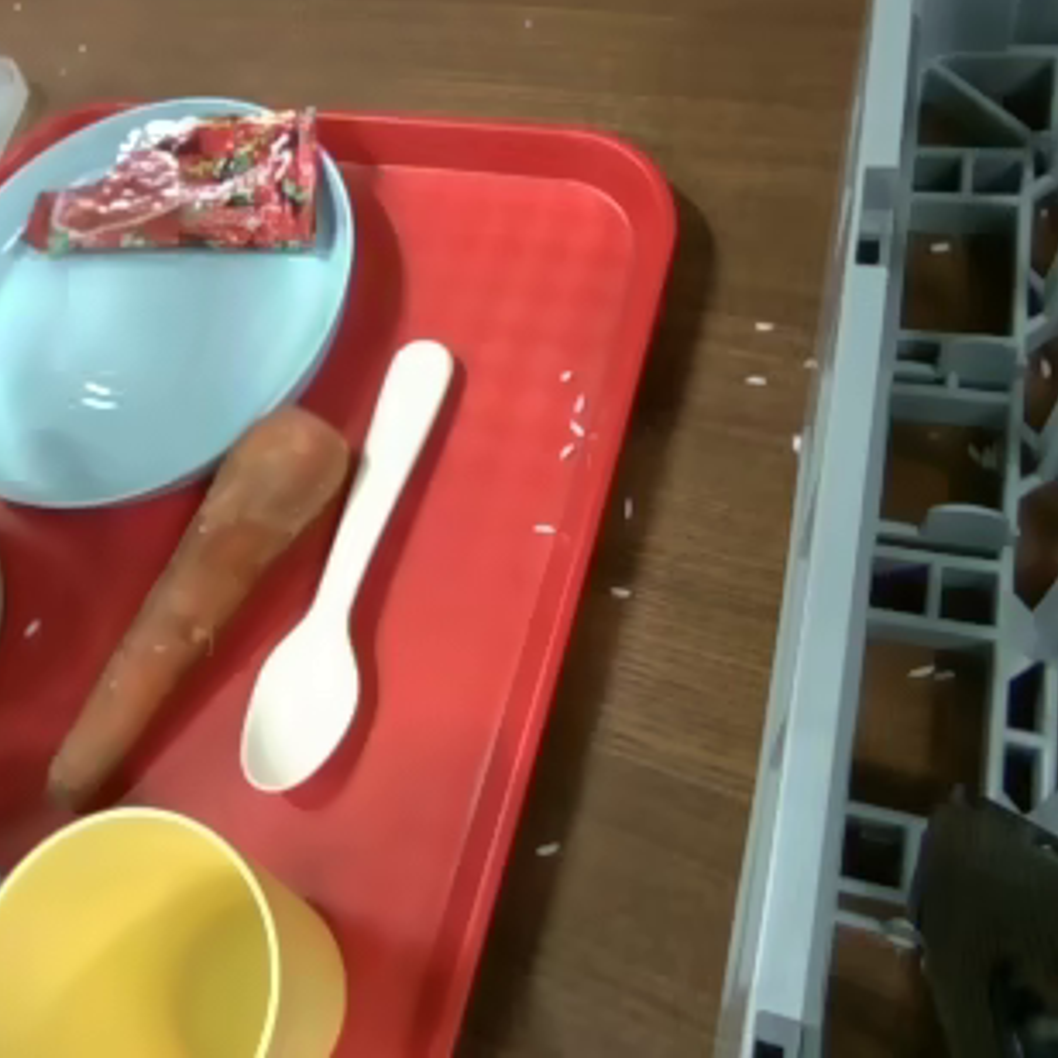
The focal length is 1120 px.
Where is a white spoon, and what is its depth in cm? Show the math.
Pixel: (304, 702)
Edge pixels: (273, 793), (424, 340)
Span in the image = √((424 − 273)² + (793 − 340)²) = 478 px
Actual span ≈ 15.7 cm
Distance from the camera = focal length × actual span / span in the image = 1120 × 15.7 / 478 = 36.8 cm
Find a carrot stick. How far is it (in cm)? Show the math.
Pixel: (279, 475)
Edge pixels: (53, 759), (322, 424)
Span in the image = √((322 − 53)² + (759 − 424)²) = 430 px
Actual span ≈ 13.5 cm
Distance from the camera = focal length × actual span / span in the image = 1120 × 13.5 / 430 = 35.2 cm
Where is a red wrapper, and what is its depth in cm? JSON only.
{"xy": [211, 180], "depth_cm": 43.7}
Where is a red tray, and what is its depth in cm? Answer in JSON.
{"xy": [510, 214], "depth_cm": 41.3}
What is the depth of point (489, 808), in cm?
31.1
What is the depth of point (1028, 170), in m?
0.345
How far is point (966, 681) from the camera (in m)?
0.299
